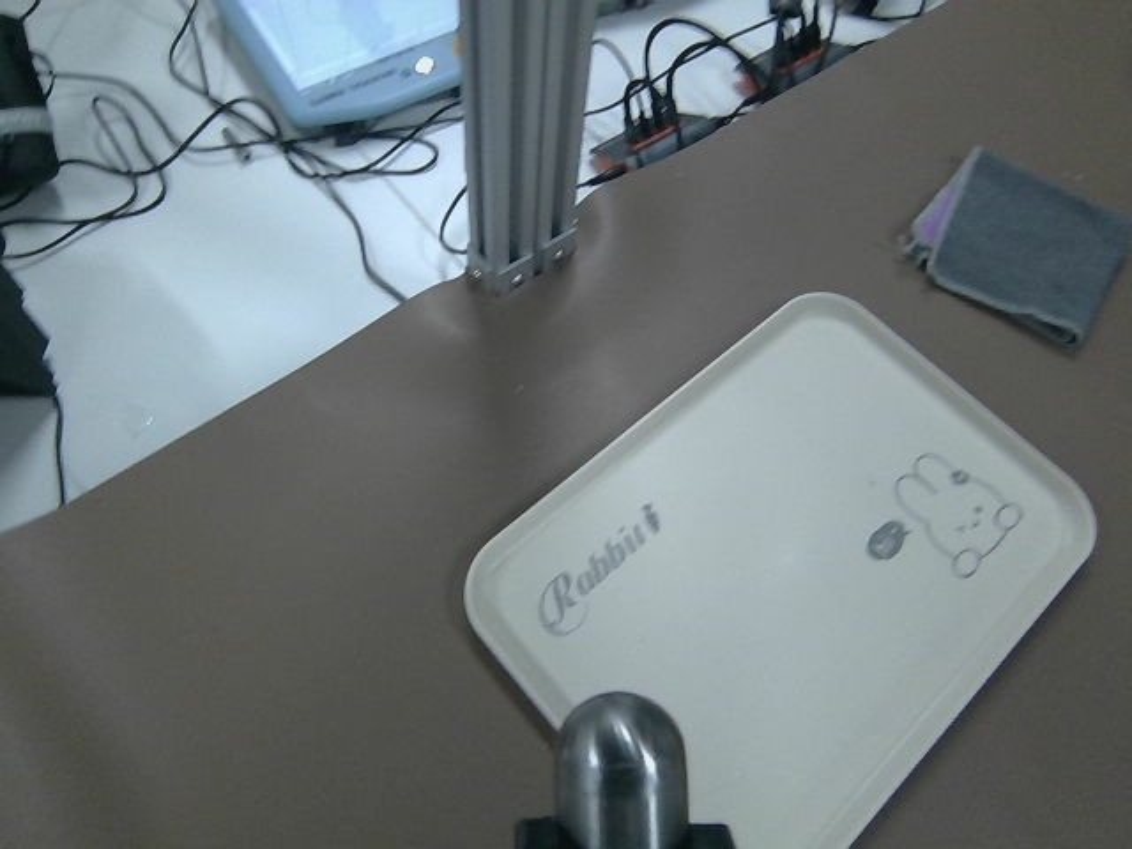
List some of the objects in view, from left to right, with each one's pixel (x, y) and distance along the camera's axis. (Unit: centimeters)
black power strip: [619, 154], 75.0 cm
white rectangular tray: [814, 552], 49.6 cm
gray folded cloth: [1001, 236], 63.1 cm

